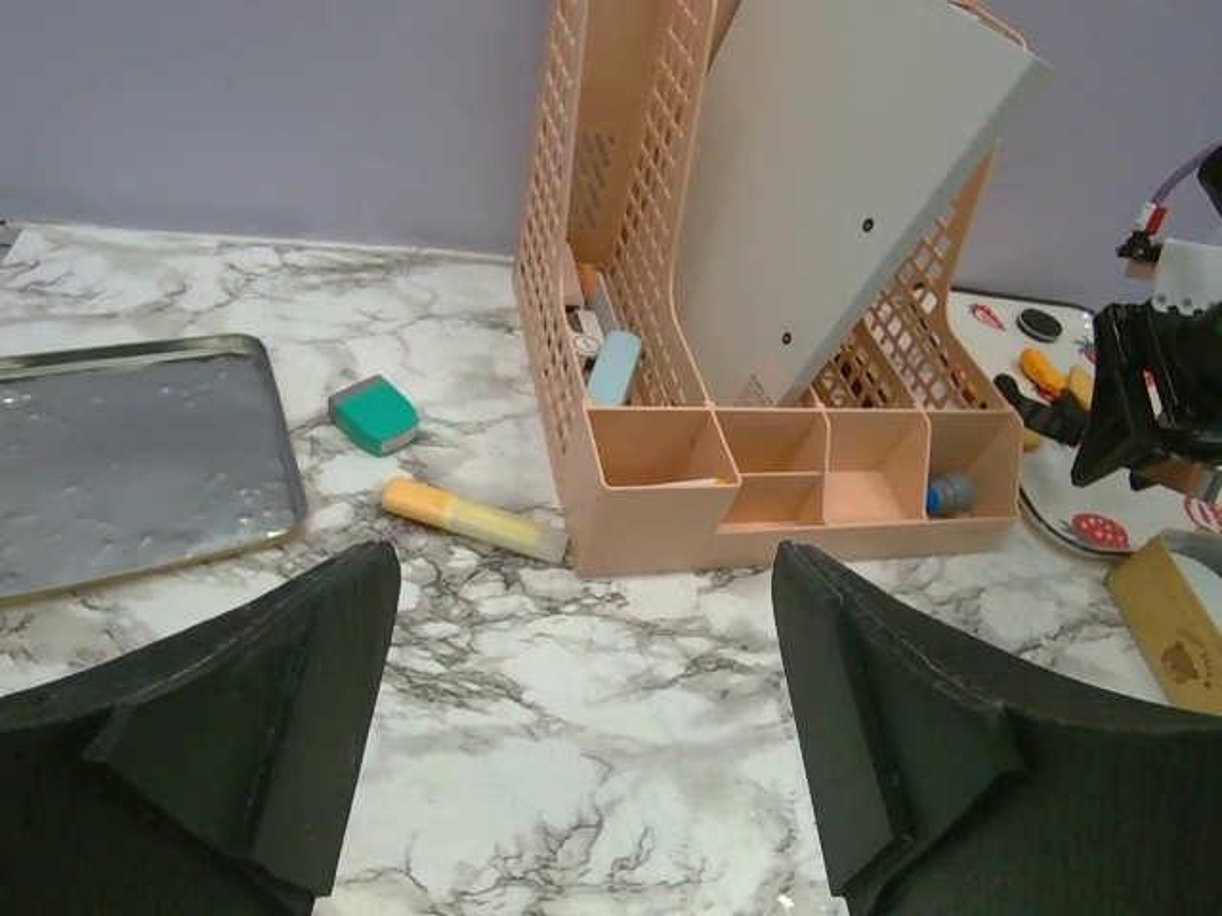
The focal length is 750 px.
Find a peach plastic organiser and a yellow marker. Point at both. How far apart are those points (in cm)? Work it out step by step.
Peach plastic organiser: at (846, 497), depth ≈ 54.0 cm
Yellow marker: at (413, 500), depth ≈ 46.1 cm
Difference in the image plane ≈ 29.1 cm
Depth difference = 54.0 - 46.1 = 7.9 cm
Straight-line distance = sqrt(difference in the image plane^2 + depth difference^2) = sqrt(29.1^2 + 7.9^2) = 30.2 cm
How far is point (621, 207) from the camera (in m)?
0.628
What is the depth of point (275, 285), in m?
0.595
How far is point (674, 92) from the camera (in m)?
0.515
